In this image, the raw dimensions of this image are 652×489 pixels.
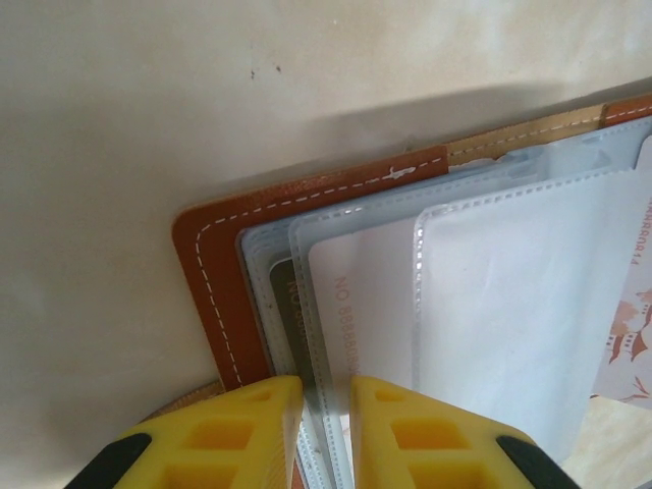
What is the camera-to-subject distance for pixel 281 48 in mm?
69

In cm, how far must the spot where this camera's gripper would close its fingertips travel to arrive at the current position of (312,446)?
1.7

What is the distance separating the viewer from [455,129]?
8.7 centimetres

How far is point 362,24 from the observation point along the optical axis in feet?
0.237

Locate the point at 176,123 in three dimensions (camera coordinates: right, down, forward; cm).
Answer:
(-2.4, -2.1, 6.8)

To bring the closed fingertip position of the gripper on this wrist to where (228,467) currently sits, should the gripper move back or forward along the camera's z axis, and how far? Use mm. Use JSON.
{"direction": "back", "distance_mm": 37}

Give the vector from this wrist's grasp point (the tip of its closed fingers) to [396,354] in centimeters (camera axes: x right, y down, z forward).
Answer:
(1.7, -1.0, -0.2)

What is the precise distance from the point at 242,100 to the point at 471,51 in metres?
0.048

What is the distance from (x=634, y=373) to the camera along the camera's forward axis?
122mm

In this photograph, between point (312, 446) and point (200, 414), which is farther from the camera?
point (312, 446)

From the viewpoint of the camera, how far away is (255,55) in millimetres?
68

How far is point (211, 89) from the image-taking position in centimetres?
6.8

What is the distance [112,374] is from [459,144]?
0.088m

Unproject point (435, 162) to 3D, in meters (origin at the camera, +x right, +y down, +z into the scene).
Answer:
(0.024, -0.018, 0.082)

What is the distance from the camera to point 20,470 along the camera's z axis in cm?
8.4

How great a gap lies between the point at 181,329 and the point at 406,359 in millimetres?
51

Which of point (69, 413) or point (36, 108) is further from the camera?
point (69, 413)

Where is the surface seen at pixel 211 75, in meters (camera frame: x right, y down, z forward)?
(-0.018, -0.029, 0.067)

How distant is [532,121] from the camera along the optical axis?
3.59 inches

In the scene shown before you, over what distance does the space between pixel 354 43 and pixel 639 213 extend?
8.8 cm

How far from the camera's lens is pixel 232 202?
0.074m

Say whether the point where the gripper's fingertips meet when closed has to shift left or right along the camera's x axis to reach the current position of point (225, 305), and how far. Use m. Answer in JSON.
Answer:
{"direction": "left", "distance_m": 0.020}

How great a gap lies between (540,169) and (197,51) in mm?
75

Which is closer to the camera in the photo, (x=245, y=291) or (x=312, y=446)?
(x=245, y=291)

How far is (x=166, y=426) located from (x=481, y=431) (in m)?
0.052
